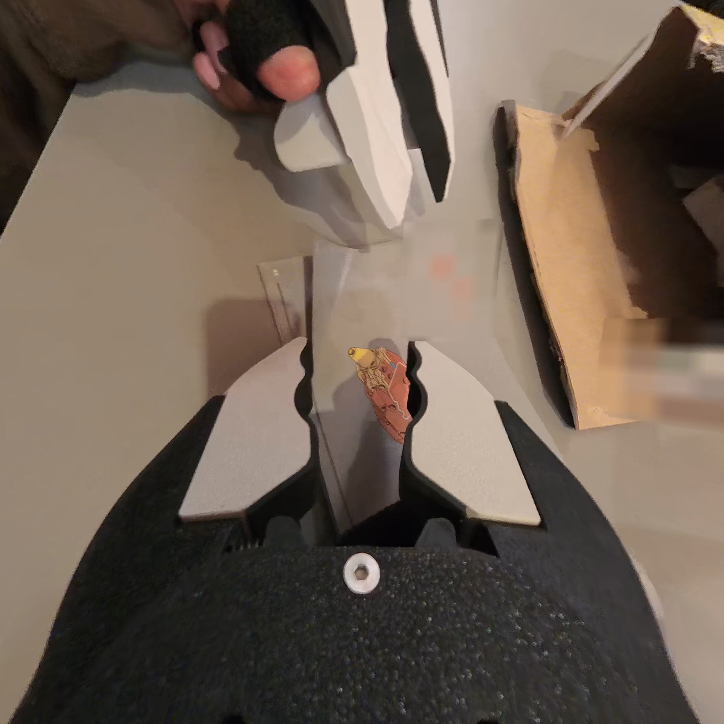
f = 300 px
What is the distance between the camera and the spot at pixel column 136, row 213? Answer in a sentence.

Seen from the camera, the spot at pixel column 136, row 213 lies at a depth of 162 millimetres.

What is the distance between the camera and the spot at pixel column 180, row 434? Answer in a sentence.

Seen from the camera, the spot at pixel column 180, row 434 lies at a depth of 79 millimetres.

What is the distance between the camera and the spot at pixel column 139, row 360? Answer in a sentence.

Seen from the camera, the spot at pixel column 139, row 360 lies at a depth of 147 millimetres.

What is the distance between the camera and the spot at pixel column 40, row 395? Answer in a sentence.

Seen from the camera, the spot at pixel column 40, row 395 lies at a depth of 135 millimetres.

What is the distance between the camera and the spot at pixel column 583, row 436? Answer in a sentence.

Seen from the camera, the spot at pixel column 583, row 436 lies at a depth of 200 millimetres.

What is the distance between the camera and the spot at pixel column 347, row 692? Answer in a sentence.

Seen from the camera, the spot at pixel column 347, row 692 lies at a depth of 39 millimetres.

